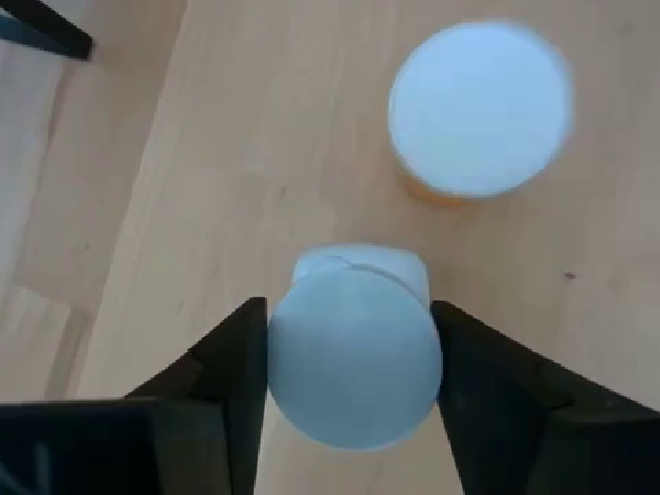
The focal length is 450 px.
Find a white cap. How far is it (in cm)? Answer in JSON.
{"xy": [480, 105], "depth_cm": 11.3}
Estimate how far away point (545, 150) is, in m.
0.11
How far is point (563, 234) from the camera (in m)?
0.17
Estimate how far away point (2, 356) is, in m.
0.20
